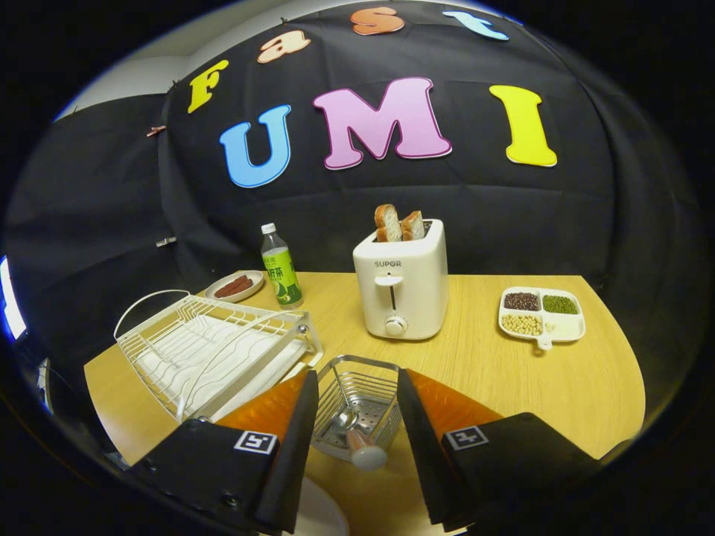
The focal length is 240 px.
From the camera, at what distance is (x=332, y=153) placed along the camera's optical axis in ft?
2.012

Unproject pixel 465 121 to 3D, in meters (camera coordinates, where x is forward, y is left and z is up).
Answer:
(0.466, -0.270, 0.431)

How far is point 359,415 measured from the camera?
0.228 metres

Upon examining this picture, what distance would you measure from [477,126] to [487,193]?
0.212 meters

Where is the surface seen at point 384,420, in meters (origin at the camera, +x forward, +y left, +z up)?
(0.213, -0.029, -0.189)

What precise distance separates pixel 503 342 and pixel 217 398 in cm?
38.4

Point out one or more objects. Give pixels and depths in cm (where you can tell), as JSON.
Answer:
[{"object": "toaster", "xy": [401, 286], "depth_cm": 31.6}, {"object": "wire basket", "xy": [360, 402]}, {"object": "plate", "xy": [319, 514]}, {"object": "wooden bench", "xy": [530, 380], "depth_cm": 21.6}, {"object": "spoon", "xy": [355, 440]}, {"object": "white dish rack", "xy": [213, 349], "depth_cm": 39.5}]

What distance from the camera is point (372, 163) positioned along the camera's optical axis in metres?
0.594

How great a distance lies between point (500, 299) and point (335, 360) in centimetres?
36.3

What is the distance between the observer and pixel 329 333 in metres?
0.421

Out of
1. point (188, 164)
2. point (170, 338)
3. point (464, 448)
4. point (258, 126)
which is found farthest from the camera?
point (188, 164)

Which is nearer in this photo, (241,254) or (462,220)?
(462,220)

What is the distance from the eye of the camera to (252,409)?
88mm

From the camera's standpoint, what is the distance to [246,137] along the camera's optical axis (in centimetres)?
67.0

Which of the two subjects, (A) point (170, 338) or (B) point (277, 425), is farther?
(A) point (170, 338)

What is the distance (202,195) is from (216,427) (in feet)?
3.577

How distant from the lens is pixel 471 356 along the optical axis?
294 millimetres

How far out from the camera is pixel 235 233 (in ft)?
2.859
